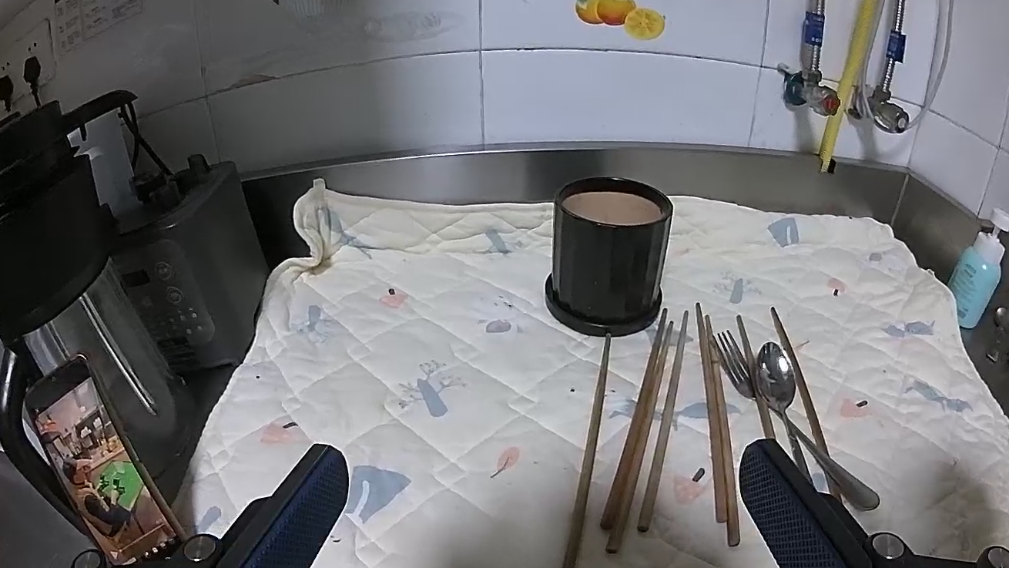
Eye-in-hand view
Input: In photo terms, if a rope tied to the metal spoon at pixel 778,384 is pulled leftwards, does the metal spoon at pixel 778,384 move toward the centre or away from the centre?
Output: toward the centre
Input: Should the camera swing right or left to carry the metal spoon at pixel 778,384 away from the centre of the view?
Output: left
